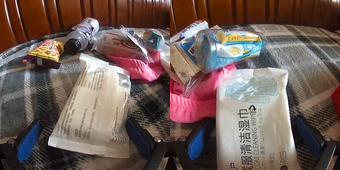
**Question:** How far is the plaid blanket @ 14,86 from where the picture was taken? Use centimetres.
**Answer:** ~15.8cm

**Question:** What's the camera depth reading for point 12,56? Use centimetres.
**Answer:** ~23.8cm

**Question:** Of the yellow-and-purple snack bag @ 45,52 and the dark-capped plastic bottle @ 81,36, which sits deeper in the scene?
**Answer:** the dark-capped plastic bottle

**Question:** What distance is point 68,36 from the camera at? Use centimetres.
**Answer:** ~20.8cm

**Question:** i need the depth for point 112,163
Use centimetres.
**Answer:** ~8.9cm

